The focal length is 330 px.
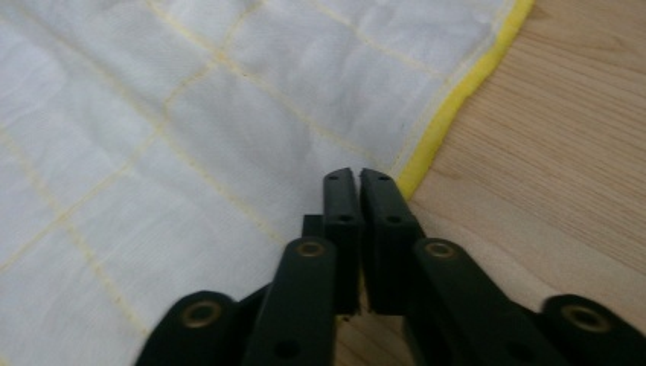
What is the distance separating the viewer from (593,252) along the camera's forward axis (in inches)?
4.35

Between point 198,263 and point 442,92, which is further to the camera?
point 442,92

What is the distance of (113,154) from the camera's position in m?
0.126

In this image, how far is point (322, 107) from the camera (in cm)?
13.2

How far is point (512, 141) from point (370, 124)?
5.4cm

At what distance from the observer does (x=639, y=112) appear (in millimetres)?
130

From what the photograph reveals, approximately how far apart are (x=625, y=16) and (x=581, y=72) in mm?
41

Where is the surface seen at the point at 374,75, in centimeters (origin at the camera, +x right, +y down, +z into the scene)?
(2.1, -4.4, 13.7)

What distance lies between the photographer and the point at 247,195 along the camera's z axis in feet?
0.392

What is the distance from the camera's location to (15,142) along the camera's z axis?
0.128 meters

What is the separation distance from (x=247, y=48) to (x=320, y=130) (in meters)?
0.051

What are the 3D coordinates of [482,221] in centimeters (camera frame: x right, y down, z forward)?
(5.5, 1.4, 11.5)

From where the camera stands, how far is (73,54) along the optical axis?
0.143 meters

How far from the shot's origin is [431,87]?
135mm

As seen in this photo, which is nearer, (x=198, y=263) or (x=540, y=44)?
(x=198, y=263)

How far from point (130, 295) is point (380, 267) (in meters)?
0.084
